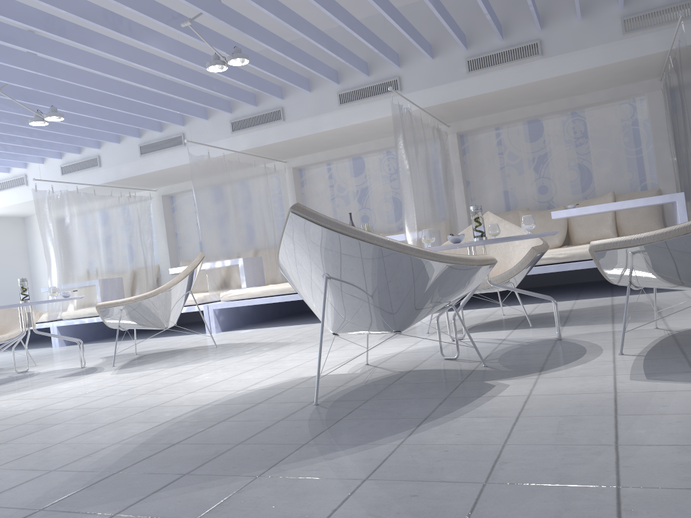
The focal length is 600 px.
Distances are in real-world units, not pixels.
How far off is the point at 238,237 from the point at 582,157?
3.91 metres

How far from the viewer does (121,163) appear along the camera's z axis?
25.4ft

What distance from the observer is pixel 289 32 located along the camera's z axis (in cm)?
645

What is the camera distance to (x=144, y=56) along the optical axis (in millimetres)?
5238

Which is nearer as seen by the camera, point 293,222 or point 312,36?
point 293,222

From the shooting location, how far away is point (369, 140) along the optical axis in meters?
7.36

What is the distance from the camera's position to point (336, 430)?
6.01ft

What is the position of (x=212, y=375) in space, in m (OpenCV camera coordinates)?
(-0.73, 0.64, 3.27)

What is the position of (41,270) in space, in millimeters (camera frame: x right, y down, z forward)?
(-4992, 183, 9826)

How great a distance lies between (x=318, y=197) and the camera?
26.1 feet

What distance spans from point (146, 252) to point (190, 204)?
37.0 inches

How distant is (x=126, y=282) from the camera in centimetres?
803

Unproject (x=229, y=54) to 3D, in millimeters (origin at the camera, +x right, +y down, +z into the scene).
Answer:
(-911, -1603, 4685)

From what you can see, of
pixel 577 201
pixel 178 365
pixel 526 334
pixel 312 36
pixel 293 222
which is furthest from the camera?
pixel 577 201

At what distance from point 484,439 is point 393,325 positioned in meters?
0.83

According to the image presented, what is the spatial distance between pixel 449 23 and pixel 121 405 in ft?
13.7

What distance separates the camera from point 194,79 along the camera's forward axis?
5850 millimetres

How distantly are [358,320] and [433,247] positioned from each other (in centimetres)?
57

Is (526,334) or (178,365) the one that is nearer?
(526,334)

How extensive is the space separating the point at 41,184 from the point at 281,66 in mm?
4358

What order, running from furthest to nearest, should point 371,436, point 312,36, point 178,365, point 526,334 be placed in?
point 312,36 → point 178,365 → point 526,334 → point 371,436

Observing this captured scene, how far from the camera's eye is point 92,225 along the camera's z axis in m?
7.60

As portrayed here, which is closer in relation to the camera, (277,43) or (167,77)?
(277,43)
